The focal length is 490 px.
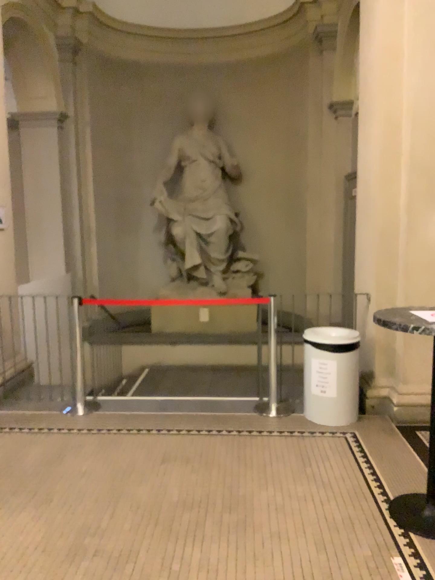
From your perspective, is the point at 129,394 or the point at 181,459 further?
the point at 129,394

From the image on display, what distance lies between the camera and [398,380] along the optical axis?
4.03 meters

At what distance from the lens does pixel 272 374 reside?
4.13 m

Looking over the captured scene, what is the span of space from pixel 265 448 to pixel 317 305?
1466 mm

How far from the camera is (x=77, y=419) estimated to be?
4.03 meters

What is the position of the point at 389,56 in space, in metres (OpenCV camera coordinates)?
(1.38, -1.80, 3.88)

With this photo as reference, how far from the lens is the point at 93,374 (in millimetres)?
4887

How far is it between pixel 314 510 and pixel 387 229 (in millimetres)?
2329

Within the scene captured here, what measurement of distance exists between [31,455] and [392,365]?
290 centimetres

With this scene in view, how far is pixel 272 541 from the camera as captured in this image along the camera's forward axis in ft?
8.06

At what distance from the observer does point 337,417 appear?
387cm

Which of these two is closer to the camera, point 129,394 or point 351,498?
point 351,498

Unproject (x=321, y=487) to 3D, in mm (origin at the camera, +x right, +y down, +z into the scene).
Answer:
(639, 1237, 2963)

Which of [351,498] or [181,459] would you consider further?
[181,459]

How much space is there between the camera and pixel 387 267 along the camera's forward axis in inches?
161

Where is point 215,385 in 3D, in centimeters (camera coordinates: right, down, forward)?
(-1, 99, 476)

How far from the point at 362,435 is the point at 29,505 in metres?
2.36

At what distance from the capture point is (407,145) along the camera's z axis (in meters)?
3.78

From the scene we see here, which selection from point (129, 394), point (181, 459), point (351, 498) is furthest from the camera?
point (129, 394)

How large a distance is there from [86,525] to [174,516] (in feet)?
1.55

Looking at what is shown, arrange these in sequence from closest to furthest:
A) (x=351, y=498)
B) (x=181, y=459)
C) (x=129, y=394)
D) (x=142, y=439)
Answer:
1. (x=351, y=498)
2. (x=181, y=459)
3. (x=142, y=439)
4. (x=129, y=394)

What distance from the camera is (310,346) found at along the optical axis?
13.0ft

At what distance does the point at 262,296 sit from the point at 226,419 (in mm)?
1090
